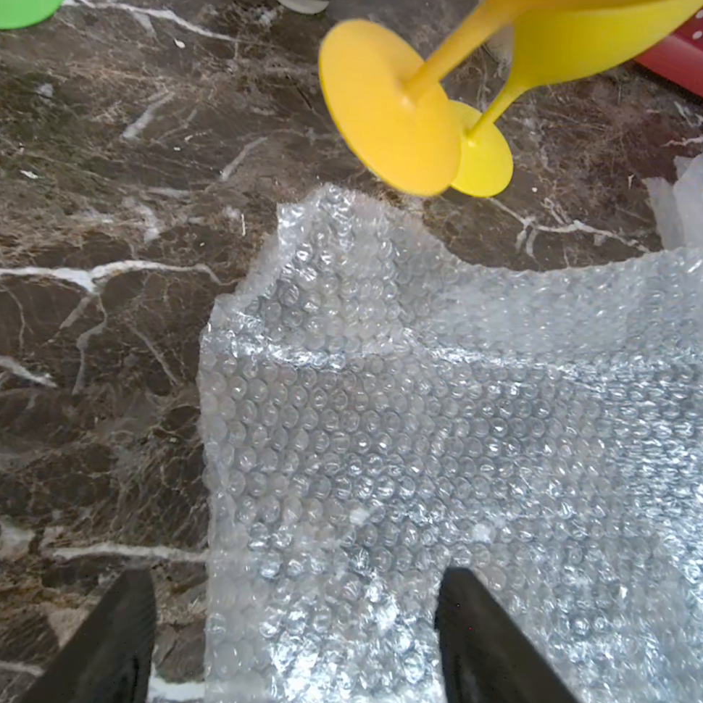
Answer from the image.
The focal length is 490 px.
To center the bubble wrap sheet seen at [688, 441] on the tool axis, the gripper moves 23.7 cm to the right and 10.4 cm down.
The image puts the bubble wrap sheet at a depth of 29.2 cm.
